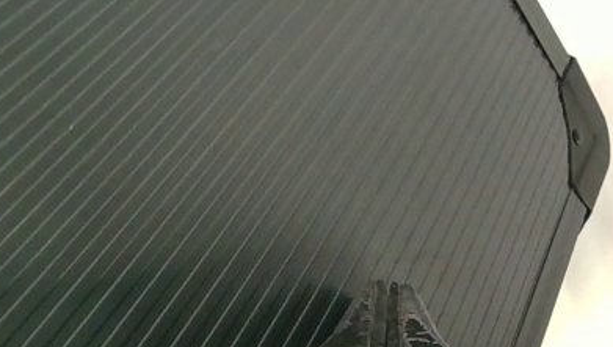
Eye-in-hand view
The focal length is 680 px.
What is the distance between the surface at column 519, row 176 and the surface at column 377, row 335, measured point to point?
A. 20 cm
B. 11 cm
B
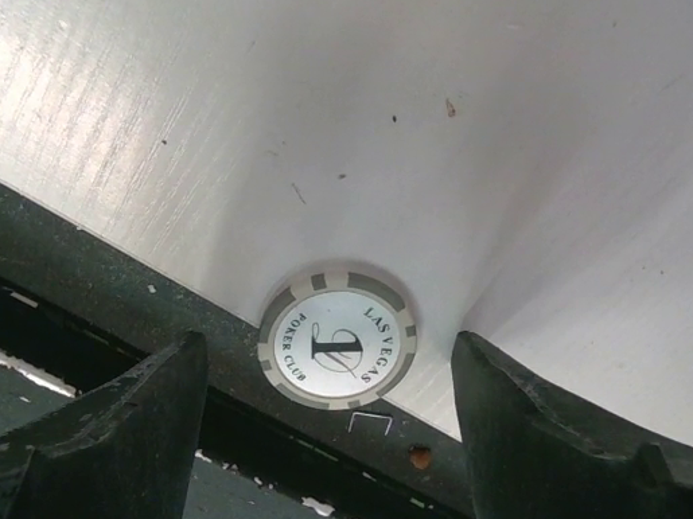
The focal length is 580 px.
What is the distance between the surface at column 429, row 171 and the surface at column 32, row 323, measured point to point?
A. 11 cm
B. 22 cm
A
